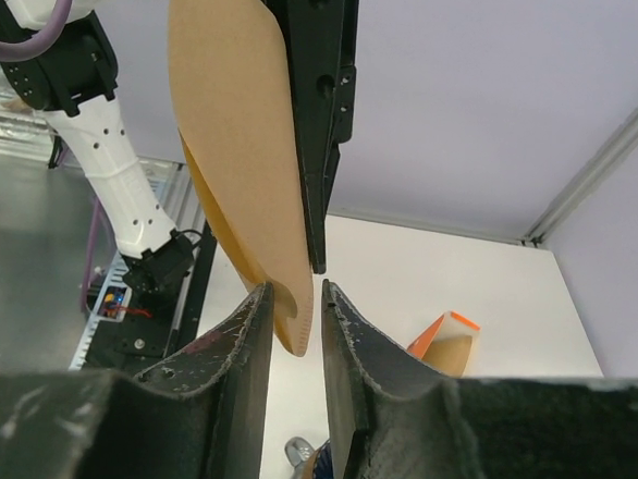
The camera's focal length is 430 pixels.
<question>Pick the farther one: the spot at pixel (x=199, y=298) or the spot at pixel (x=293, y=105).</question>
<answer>The spot at pixel (x=199, y=298)</answer>
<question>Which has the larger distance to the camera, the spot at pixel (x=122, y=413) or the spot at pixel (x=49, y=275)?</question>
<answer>The spot at pixel (x=49, y=275)</answer>
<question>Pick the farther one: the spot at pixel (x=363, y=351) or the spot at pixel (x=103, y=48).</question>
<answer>The spot at pixel (x=103, y=48)</answer>
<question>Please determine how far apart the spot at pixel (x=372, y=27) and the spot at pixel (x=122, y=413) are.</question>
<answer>About 711 mm</answer>
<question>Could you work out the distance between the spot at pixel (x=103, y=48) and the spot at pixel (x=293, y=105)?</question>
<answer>About 359 mm</answer>
